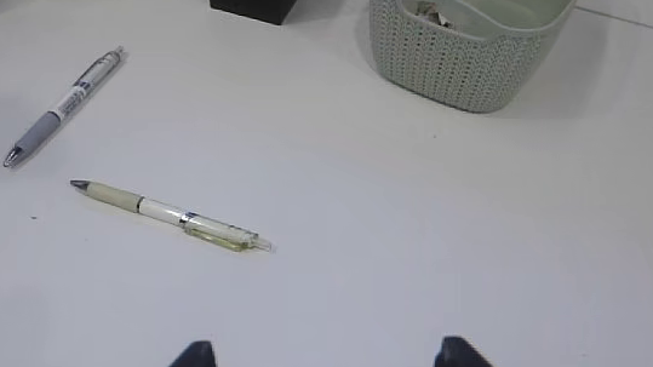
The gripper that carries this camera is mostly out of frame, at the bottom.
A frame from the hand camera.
### Looking at this photo, what's the depth of the grey-and-white click pen @ (232, 236) in m? A rough figure will do.
0.40m

### Compute the lateral displacement of the silver pen @ (49, 124) from the center of the fingertips. I need it in m. A rough figure will do.
Left by 0.20m

### Compared with the jaws, is the grey-and-white click pen @ (232, 236) on the left or the right?
Left

